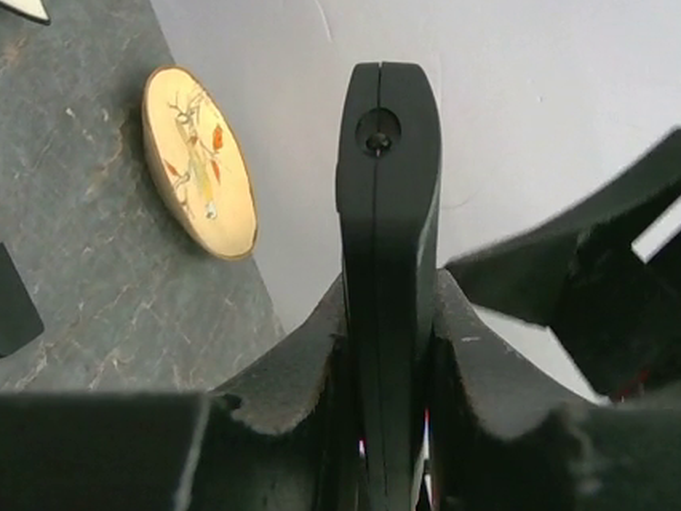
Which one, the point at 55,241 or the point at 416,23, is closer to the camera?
the point at 55,241

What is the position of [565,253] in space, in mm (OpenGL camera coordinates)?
(85, 1, -230)

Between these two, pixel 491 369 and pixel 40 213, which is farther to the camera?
pixel 40 213

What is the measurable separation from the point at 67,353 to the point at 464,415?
1.233 feet

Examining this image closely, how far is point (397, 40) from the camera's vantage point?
0.689 m

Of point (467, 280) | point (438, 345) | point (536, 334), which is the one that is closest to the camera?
point (438, 345)

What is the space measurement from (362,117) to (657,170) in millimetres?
193

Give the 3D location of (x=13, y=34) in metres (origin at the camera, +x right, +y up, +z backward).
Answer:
(-0.223, 0.152, -0.439)

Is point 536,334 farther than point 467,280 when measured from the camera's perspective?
Yes

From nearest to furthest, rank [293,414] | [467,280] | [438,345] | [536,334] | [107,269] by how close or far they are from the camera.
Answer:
[293,414] → [438,345] → [467,280] → [107,269] → [536,334]

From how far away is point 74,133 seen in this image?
1.555ft

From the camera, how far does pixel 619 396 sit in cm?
23.6

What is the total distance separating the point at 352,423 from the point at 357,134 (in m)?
0.050

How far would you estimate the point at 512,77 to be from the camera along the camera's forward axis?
683mm

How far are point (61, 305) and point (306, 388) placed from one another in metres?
0.364

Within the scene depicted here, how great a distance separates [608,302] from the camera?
0.817 ft

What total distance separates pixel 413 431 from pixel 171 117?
1.821 ft

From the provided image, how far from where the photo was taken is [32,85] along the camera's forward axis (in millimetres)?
444

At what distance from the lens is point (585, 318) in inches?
10.02

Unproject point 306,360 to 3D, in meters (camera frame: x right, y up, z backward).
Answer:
(-0.005, -0.015, -0.096)

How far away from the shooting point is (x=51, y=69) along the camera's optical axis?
469 millimetres

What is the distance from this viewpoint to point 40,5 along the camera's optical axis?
17.12 inches

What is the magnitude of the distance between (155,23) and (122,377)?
15.84 inches
